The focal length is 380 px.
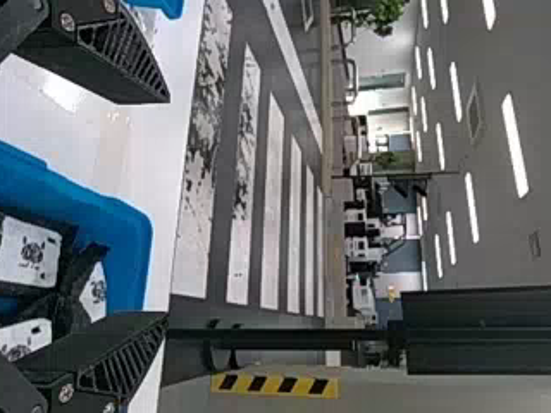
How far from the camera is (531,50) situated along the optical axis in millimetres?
3702

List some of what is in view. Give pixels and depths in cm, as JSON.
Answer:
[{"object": "blue bin", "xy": [131, 246], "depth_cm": 46.4}]

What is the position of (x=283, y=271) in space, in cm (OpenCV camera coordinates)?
(9.3, 71.4, 414.5)

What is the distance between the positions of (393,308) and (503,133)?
25.101 ft

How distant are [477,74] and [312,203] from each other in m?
3.306

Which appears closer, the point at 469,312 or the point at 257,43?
the point at 469,312

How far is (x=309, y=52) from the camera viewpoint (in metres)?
6.525

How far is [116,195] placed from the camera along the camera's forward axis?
53.4cm

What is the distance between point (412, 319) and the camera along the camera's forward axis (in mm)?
1510

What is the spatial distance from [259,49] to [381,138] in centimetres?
612.2

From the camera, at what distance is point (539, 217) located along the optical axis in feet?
12.139

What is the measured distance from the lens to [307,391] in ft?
7.160

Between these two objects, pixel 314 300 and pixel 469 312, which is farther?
pixel 314 300

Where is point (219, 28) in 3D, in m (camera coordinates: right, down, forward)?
(-0.419, -1.352, 2.855)

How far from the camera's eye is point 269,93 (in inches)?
156.96

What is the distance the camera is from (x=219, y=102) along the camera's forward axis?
9.065 feet

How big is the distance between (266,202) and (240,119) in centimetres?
89.9

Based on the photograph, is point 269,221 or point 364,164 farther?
point 364,164
